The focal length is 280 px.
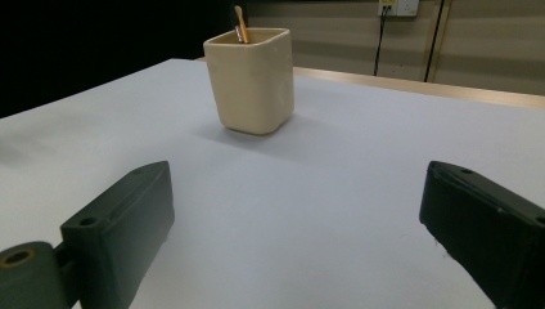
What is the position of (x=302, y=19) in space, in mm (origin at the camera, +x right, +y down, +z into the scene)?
(170, -739, 1540)

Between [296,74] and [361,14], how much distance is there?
3.379ft

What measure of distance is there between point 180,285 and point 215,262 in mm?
27

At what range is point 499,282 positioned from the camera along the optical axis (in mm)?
65

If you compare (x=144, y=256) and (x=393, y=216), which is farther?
(x=393, y=216)

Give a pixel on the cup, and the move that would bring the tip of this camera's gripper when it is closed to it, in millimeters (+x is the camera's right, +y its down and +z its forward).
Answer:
[251,80], offset (-31, -85, 187)

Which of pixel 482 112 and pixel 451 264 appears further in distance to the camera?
pixel 482 112

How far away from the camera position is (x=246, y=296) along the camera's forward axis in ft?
0.594

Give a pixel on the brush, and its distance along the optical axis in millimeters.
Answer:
(241, 25), 350 millimeters

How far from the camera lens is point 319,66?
1.634 m

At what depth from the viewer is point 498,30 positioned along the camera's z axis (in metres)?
1.161

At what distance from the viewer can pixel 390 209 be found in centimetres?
23.0

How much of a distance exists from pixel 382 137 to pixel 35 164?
1.383 ft

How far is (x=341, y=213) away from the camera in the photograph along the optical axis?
0.762 feet

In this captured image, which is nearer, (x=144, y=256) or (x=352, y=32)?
(x=144, y=256)

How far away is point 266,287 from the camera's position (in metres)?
0.185

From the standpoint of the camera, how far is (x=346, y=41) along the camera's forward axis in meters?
1.485

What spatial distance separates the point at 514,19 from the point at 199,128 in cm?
140.1

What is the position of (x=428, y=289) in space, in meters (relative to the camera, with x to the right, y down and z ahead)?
(0.098, 0.085, 0.173)
